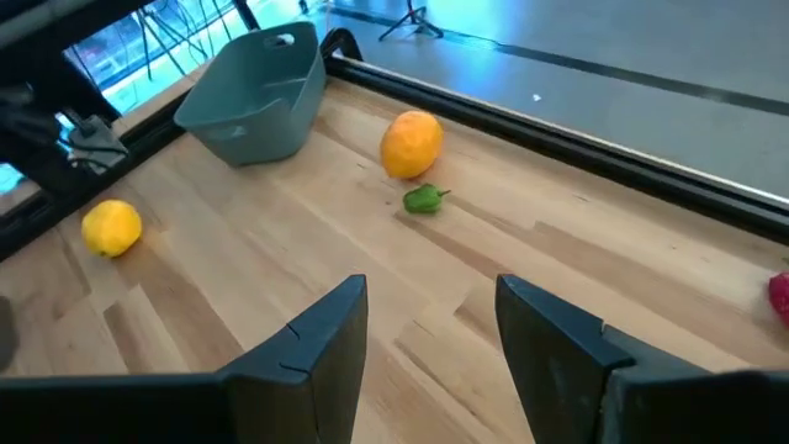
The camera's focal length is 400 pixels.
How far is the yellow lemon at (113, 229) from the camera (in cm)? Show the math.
Real size ≈ 5.8 cm
Endpoints: (92, 208), (129, 246)
Apparent size = √((129 − 92)² + (246 − 208)²) = 53 px
Depth = focal length × real size / apparent size = 400 × 5.8 / 53 = 43.8 cm
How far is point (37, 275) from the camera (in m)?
0.481
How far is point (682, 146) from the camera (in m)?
1.431
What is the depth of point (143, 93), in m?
2.680
